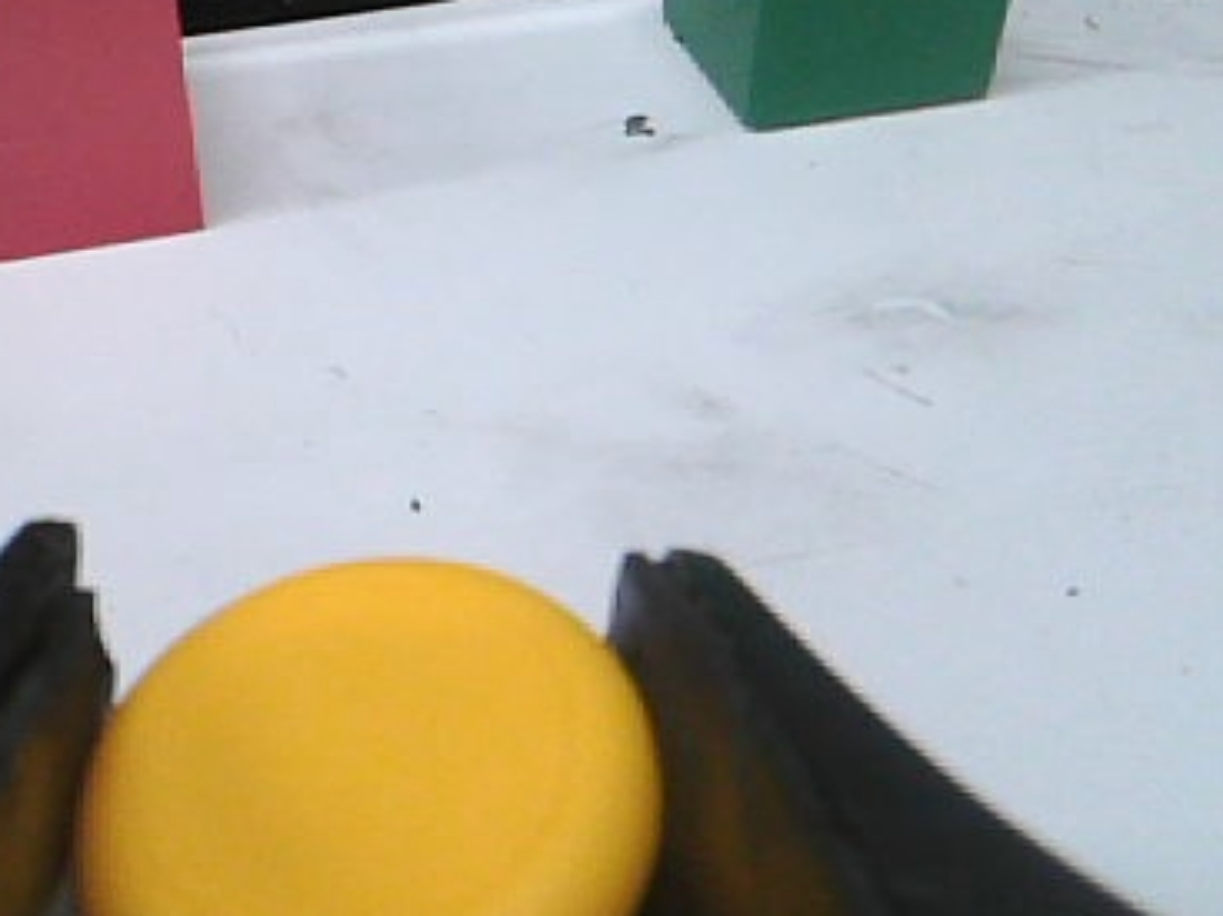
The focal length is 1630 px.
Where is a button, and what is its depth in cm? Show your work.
Position in the image: (368, 817)
Edge pixels: (84, 824), (658, 824)
Size in pixels = 658 - 84 = 574 px
Physical size ≈ 3.5 cm
Depth = focal length · physical size / size in pixels = 1630 · 3.5 / 574 = 9.9 cm
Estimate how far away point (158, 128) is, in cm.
27.0
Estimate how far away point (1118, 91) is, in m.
0.314
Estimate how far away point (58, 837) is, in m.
0.101
